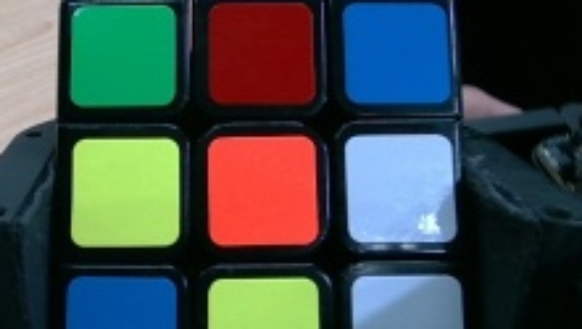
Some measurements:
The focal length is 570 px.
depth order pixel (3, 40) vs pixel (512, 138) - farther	Pixel (3, 40).
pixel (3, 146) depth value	26 cm.
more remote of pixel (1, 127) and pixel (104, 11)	Pixel (1, 127).
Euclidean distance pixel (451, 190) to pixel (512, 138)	10 cm.
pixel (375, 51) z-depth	9 cm.
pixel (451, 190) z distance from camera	9 cm.
